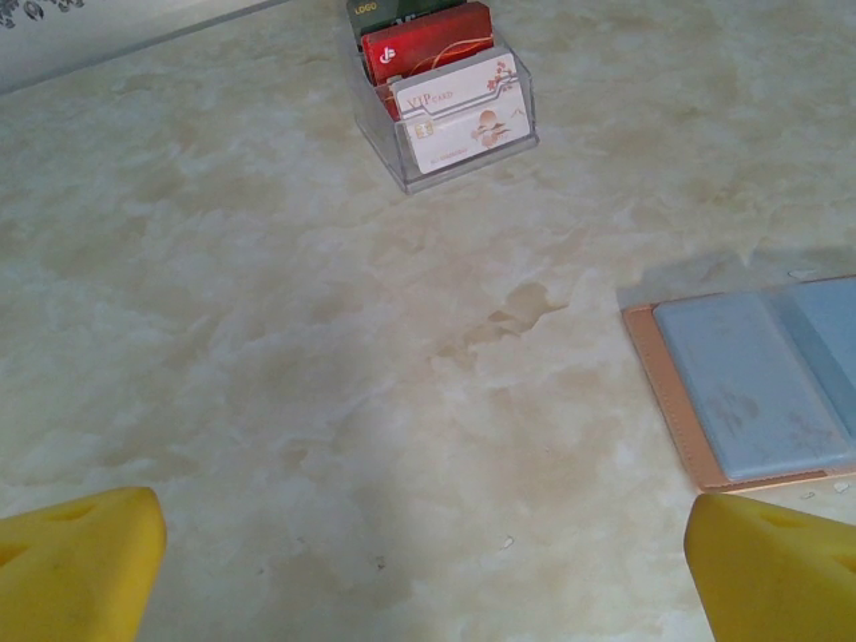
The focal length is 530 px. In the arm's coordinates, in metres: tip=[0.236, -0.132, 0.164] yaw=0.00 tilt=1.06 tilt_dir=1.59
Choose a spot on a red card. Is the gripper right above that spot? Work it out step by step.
Red card: at (432, 40)
Where the gripper would land: (437, 616)
Error right in the picture ≈ 0.002 m
Error up in the picture ≈ 0.330 m
Picture right, in the arm's axes = (cos(yaw), sin(yaw)) = (cos(0.00), sin(0.00)) = (1.000, 0.000)
Picture up, in the arm's axes = (-sin(yaw), cos(yaw)) = (0.000, 1.000)
Move = error right * picture right + error up * picture up = 0.002 * (1.000, 0.000) + 0.330 * (0.000, 1.000) = (0.002, 0.330) m
New position = tip + move = (0.236, -0.132) + (0.002, 0.330) = (0.238, 0.198) m
Length of the move = sqrt(0.002^2 + 0.330^2) = 0.330 m
Lined up (within 0.02 m)? 0.330 >= 0.02, so no
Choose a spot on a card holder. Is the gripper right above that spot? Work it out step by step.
Card holder: at (491, 134)
Where the gripper would land: (437, 616)
Error right in the picture ≈ 0.041 m
Error up in the picture ≈ 0.289 m
Picture right, in the arm's axes = (cos(yaw), sin(yaw)) = (cos(0.00), sin(0.00)) = (1.000, 0.000)
Picture up, in the arm's axes = (-sin(yaw), cos(yaw)) = (0.000, 1.000)
Move = error right * picture right + error up * picture up = 0.041 * (1.000, 0.000) + 0.289 * (0.000, 1.000) = (0.041, 0.289) m
New position = tip + move = (0.236, -0.132) + (0.041, 0.289) = (0.277, 0.157) m
Length of the move = sqrt(0.041^2 + 0.289^2) = 0.292 m
Lined up (within 0.02 m)? 0.292 >= 0.02, so no
